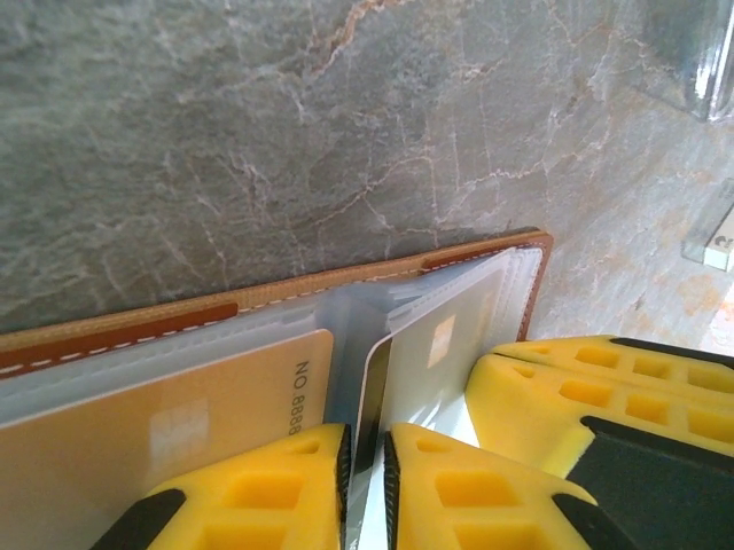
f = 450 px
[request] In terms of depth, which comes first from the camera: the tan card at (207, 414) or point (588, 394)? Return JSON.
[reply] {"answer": "tan card at (207, 414)"}
